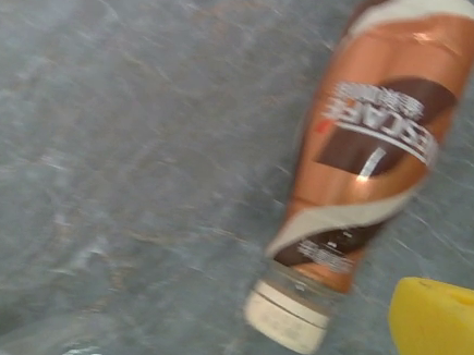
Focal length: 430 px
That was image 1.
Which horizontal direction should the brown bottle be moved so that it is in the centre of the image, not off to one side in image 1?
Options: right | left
left
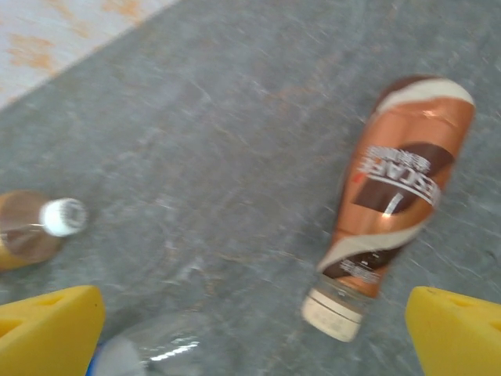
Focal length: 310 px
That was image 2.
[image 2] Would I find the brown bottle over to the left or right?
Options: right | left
right
